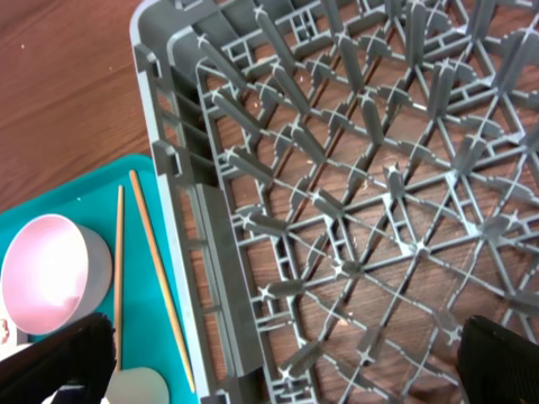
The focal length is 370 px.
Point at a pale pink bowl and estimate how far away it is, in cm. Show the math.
Location: (57, 258)
Endpoints: (2, 295), (105, 244)
Size in the image = sqrt((105 - 2)^2 + (295 - 244)^2) = 115 px
Real size ≈ 12.0 cm
Depth = focal length * real size / size in the image = 370 * 12.0 / 115 = 38.6 cm
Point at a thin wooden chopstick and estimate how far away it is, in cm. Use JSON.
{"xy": [133, 173], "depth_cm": 40.7}
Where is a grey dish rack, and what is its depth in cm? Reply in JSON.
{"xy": [462, 145], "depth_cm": 23.1}
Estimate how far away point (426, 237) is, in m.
0.289
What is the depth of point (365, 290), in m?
0.307
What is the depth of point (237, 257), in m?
0.332
